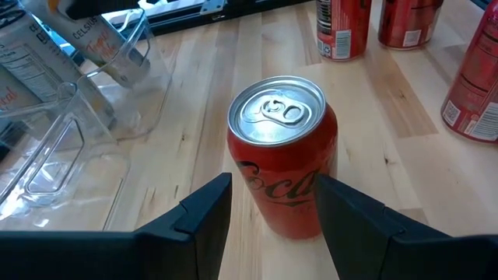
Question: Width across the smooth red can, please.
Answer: ~5.7 centimeters

